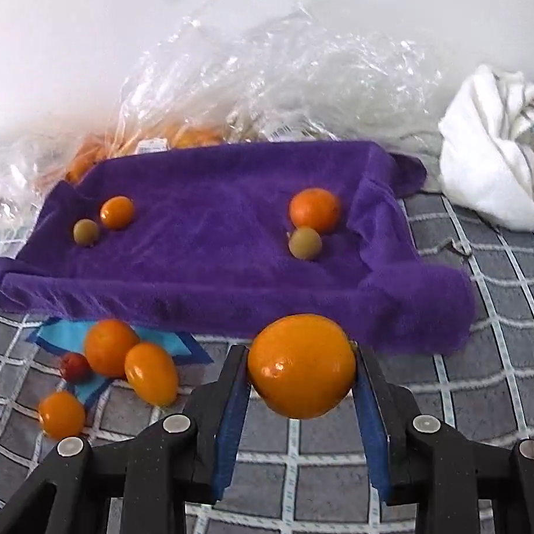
Distance (the smooth orange at (302, 364), the purple towel at (207, 271)) (inches) = 7.4
the smooth orange at (302, 364) real width (inches) = 1.3
closer to viewer the smooth orange at (302, 364) vs the purple towel at (207, 271) = smooth orange
